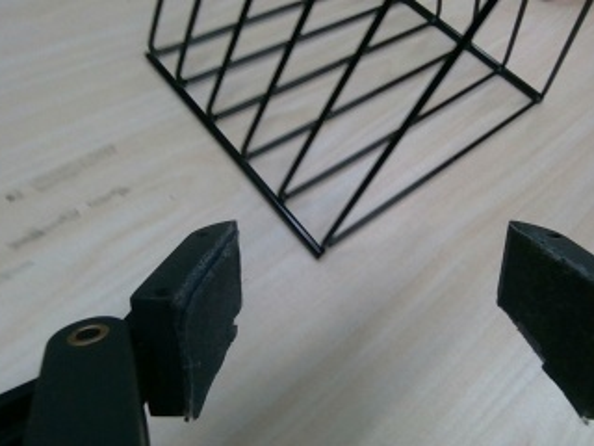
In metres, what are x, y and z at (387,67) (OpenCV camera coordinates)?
(0.059, -0.101, 0.259)

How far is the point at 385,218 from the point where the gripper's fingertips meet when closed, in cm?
9.3

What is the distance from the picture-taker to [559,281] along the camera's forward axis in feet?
0.242

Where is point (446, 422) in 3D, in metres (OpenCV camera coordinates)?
(0.060, 0.080, 0.155)

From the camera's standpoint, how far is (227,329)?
91mm

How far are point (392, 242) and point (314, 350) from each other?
6.5cm

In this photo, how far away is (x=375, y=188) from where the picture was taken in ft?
0.690

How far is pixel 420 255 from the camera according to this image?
19.2cm

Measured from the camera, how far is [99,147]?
0.693ft

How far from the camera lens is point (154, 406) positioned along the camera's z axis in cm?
7.4

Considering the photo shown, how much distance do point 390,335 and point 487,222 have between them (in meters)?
0.084

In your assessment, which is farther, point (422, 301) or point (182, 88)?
point (182, 88)

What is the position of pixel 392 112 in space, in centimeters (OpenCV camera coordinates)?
(5.8, -6.7, 23.9)

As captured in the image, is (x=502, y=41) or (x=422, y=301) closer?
(x=422, y=301)

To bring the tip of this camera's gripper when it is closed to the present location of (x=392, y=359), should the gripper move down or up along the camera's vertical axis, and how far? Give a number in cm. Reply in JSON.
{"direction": "down", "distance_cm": 5.0}

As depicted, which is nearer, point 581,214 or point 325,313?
point 325,313

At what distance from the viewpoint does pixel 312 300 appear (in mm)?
177

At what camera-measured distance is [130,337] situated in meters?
0.069

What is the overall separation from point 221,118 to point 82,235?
0.300 ft

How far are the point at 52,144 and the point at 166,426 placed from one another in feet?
0.484

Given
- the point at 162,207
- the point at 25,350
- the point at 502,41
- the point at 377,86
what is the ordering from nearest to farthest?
the point at 25,350, the point at 162,207, the point at 377,86, the point at 502,41

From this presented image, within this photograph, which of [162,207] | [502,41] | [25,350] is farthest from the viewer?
[502,41]

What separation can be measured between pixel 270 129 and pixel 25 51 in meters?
0.149

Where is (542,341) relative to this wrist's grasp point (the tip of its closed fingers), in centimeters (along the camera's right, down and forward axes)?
(3.0, 1.7, -3.4)

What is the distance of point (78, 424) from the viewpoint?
5.1 centimetres

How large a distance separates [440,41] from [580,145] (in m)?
0.118

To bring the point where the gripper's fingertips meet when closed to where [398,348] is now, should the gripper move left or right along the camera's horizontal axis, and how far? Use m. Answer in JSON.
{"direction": "right", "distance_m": 0.023}
